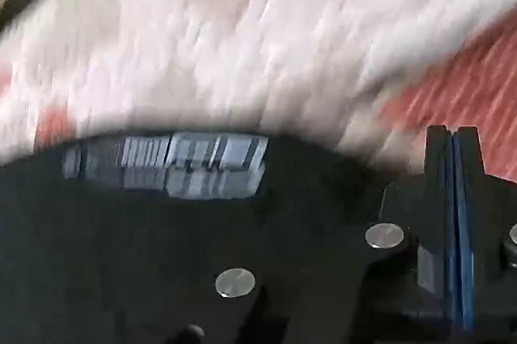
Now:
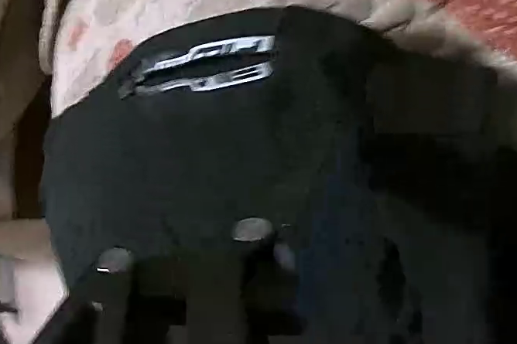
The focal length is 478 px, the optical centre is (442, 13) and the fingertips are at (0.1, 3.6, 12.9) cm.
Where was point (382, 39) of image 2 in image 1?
[357, 163]
